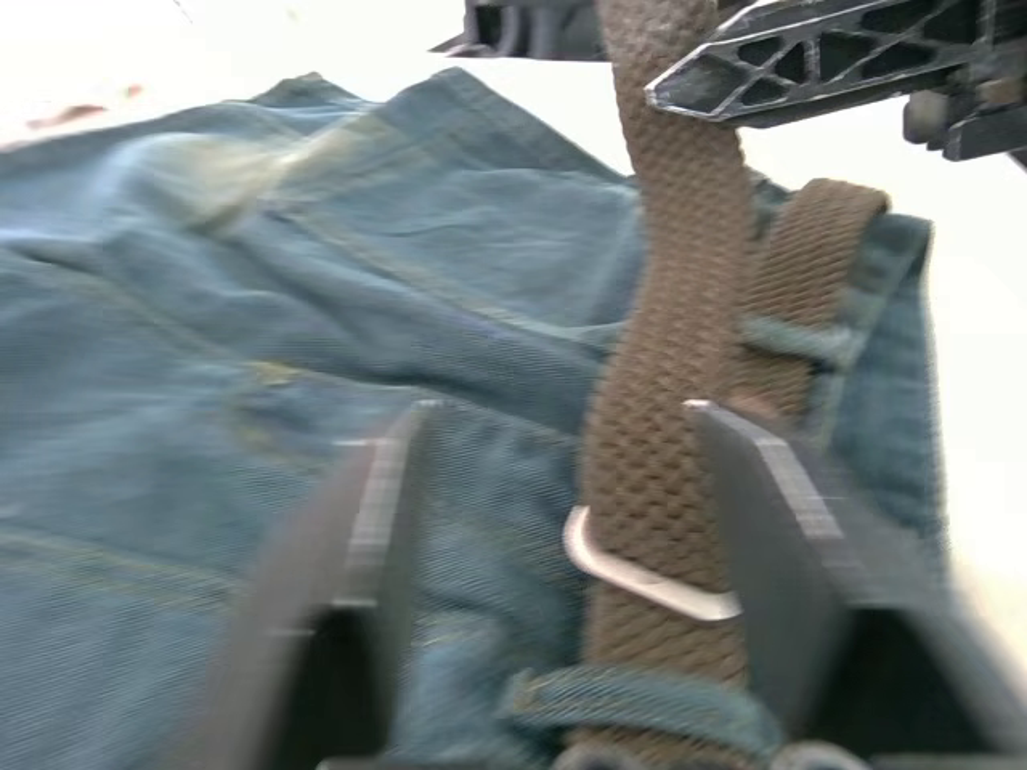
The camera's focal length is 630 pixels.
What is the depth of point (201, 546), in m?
0.168
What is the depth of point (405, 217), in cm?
31.2
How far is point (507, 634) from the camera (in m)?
0.146
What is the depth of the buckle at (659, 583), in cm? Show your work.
Physical size ~ 4.0 cm
Edges: (565, 526), (720, 620)
Size in pixels = sqrt((720 - 565)**2 + (620 - 526)**2) = 181 px
Distance = focal length * physical size / size in pixels = 630 * 4.0 / 181 = 13.9 cm
